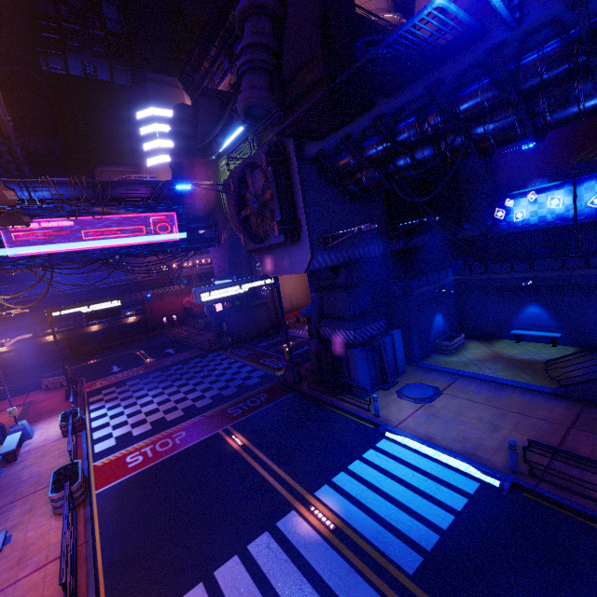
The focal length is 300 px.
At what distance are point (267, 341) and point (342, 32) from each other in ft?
83.6

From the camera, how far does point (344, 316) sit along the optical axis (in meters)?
16.8

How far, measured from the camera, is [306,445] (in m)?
13.1

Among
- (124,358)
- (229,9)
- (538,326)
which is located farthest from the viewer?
(229,9)

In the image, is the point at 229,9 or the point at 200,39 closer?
the point at 229,9

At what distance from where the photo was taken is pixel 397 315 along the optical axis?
1928 centimetres

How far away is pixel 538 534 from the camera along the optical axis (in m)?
7.84

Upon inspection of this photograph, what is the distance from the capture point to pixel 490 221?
24547mm

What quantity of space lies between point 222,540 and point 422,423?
8784mm

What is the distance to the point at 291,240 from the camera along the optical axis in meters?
13.4

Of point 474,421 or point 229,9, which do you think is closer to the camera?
point 474,421

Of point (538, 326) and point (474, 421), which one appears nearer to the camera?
point (474, 421)

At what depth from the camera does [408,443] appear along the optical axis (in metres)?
12.0

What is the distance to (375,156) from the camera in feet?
38.1

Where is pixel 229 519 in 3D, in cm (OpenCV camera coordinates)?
(-229, 737, 997)

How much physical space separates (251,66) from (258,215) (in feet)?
32.7

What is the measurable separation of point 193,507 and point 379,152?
14.8 metres

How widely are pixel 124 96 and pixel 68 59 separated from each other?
40.5ft

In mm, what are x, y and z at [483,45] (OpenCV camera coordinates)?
(4478, -6125, 7219)

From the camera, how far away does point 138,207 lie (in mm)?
26500

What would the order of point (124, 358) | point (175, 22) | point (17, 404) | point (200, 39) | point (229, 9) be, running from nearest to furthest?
point (17, 404)
point (124, 358)
point (229, 9)
point (200, 39)
point (175, 22)

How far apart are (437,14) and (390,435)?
1342 cm

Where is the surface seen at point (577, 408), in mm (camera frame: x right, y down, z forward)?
(11421, 4481, 12203)
